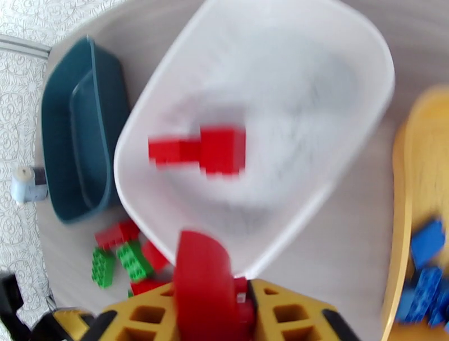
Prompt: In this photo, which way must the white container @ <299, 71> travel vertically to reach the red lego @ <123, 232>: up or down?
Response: down

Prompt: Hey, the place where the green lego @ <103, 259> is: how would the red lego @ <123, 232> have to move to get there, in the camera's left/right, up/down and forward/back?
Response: 5.6 cm to the left, 5.6 cm down, 3.7 cm forward

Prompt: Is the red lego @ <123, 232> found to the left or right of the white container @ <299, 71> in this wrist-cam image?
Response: left

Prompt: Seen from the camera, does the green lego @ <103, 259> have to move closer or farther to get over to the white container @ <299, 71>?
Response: closer

